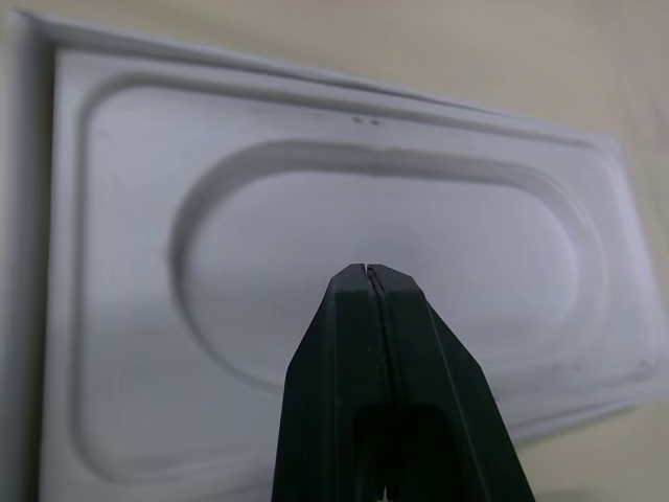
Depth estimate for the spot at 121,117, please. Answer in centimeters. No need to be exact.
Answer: 9 cm
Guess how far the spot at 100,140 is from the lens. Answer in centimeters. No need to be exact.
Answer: 9 cm
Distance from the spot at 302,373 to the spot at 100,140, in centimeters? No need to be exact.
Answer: 7 cm
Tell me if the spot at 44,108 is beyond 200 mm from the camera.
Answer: nope
